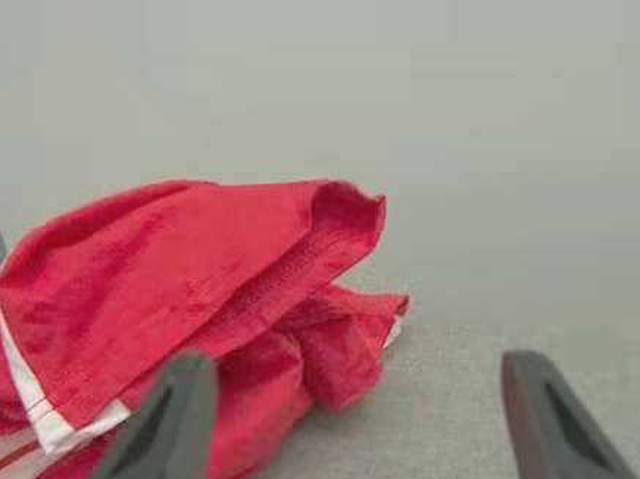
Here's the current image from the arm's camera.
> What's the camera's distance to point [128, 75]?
0.845m
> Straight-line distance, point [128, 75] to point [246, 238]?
0.624m
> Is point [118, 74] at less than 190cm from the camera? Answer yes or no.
Yes
